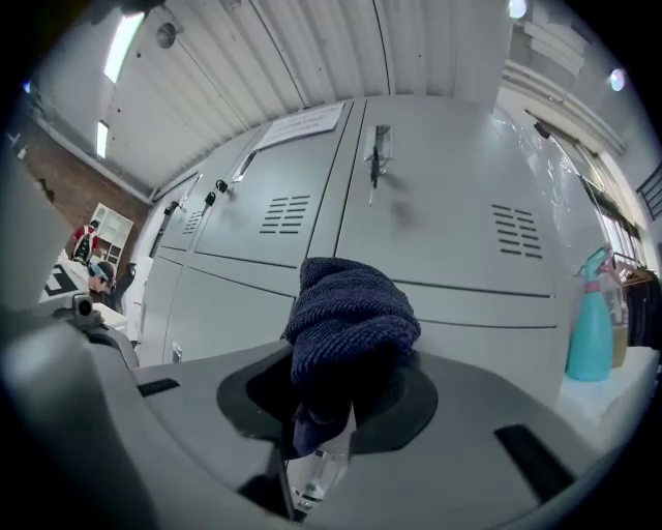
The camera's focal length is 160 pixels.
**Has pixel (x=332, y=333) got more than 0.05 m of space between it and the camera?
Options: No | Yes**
Yes

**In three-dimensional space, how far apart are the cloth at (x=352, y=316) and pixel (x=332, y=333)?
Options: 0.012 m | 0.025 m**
0.012 m

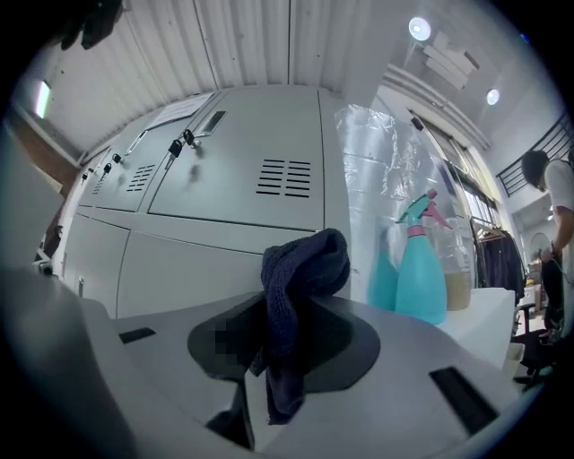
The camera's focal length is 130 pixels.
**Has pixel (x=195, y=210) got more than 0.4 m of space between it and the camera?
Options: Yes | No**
No

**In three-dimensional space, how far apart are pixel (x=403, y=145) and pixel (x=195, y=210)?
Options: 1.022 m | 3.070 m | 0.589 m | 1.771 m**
0.589 m

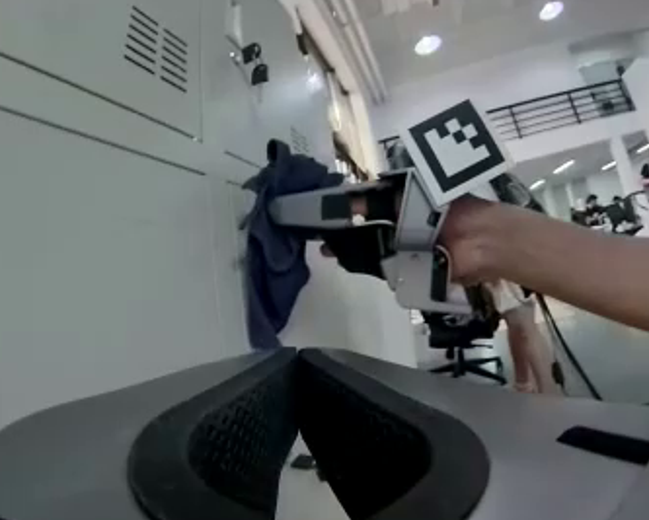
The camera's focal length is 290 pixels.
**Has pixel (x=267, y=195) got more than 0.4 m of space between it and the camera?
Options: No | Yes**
No

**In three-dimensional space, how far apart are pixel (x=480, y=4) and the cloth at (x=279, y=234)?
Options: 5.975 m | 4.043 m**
5.975 m

